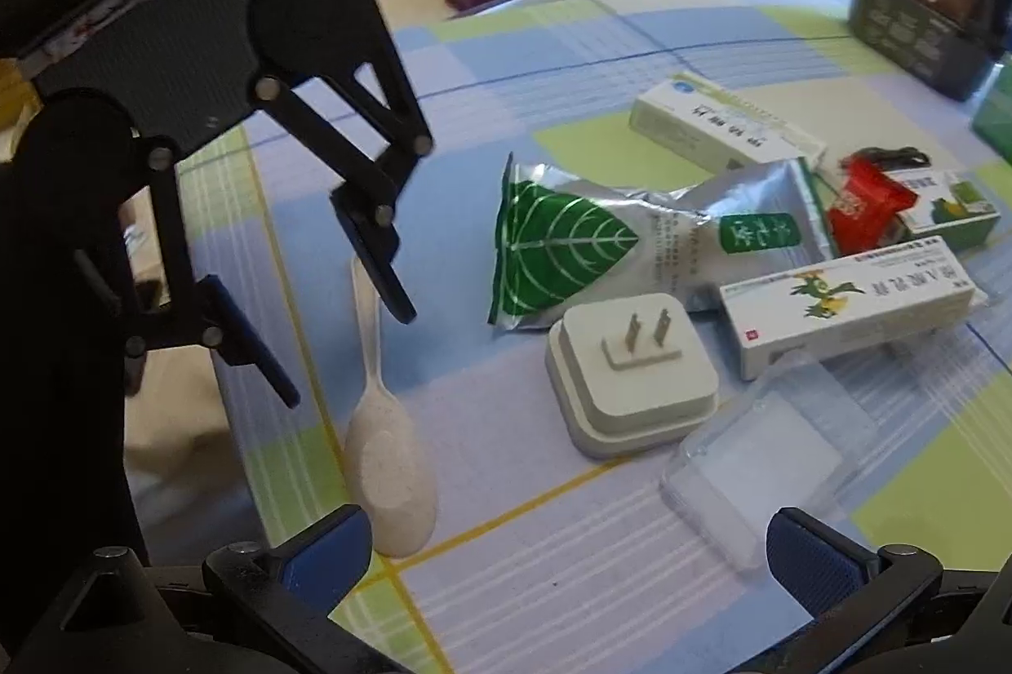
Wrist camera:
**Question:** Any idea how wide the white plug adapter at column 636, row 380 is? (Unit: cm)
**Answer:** about 6.4 cm

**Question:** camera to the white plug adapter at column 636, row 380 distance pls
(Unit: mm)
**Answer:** about 238 mm

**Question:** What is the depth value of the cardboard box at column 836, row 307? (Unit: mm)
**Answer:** about 257 mm

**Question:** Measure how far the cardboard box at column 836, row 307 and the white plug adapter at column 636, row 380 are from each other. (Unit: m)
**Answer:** about 0.101 m

